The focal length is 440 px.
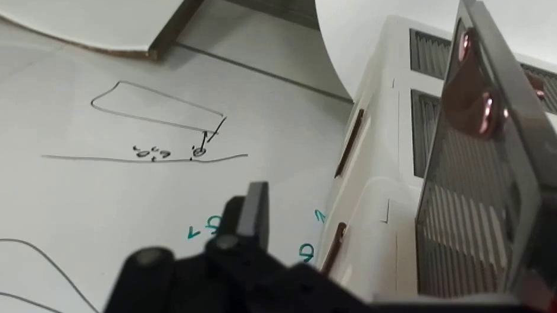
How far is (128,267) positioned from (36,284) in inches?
24.02

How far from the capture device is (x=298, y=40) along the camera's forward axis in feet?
4.973

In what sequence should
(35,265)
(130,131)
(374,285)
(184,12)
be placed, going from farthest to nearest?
(184,12), (130,131), (35,265), (374,285)

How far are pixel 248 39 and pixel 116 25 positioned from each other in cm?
42.2

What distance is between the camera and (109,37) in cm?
112.5

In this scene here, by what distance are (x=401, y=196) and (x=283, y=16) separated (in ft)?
4.671

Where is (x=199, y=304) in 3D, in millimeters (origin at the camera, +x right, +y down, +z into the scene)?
(-20, 38, 113)

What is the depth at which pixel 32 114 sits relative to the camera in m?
0.902

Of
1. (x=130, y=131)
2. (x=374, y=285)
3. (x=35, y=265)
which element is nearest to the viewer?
(x=374, y=285)

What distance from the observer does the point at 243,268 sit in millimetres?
107

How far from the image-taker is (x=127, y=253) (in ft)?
2.236

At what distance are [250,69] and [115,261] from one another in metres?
0.734

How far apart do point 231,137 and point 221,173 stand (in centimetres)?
12.6

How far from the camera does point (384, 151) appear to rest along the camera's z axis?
0.450 m

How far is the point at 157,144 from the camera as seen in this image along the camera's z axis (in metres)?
0.905

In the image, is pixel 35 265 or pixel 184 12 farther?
pixel 184 12

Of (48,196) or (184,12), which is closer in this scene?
(48,196)

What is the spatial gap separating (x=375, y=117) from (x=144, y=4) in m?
0.915

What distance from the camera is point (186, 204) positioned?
787 millimetres

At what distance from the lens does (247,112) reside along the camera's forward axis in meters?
1.073

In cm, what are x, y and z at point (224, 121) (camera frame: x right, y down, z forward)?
(-12.5, -8.2, 102.0)

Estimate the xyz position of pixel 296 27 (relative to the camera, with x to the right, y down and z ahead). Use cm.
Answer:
(6.8, -47.8, 160.1)

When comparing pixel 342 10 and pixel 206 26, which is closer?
pixel 342 10
